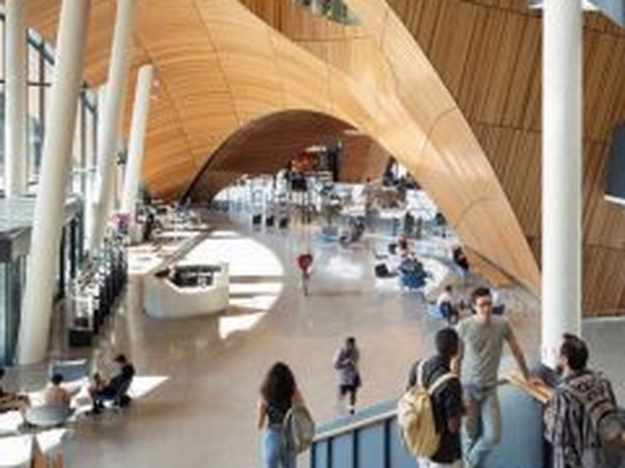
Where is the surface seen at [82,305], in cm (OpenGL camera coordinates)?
(-389, -119, -1706)

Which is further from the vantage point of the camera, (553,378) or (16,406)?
(16,406)

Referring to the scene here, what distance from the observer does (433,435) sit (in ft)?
16.7

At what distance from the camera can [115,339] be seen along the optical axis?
54.7ft

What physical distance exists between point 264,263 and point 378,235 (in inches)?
281

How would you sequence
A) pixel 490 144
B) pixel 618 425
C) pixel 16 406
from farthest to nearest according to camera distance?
pixel 490 144 → pixel 16 406 → pixel 618 425

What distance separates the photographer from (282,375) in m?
6.89

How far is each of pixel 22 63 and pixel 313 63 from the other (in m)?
6.69

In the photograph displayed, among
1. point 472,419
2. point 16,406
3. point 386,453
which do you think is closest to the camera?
point 472,419

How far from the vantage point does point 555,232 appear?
352 inches

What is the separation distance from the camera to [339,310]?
18014 mm

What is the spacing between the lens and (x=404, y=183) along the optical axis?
4955 centimetres

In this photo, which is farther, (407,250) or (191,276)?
(407,250)

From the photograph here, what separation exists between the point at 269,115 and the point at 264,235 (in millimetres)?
4001

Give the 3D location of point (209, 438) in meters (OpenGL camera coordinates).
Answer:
(-1.10, -2.26, -11.00)

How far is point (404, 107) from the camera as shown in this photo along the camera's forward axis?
56.3 ft

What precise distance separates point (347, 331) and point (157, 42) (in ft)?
44.1

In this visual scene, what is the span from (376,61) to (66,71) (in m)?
5.68

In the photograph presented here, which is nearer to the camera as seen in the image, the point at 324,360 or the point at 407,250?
the point at 324,360

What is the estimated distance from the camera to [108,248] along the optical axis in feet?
70.6

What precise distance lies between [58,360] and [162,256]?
11433 mm

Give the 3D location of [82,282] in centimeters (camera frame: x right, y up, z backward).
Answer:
(-402, -81, -1756)

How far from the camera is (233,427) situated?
37.1 ft
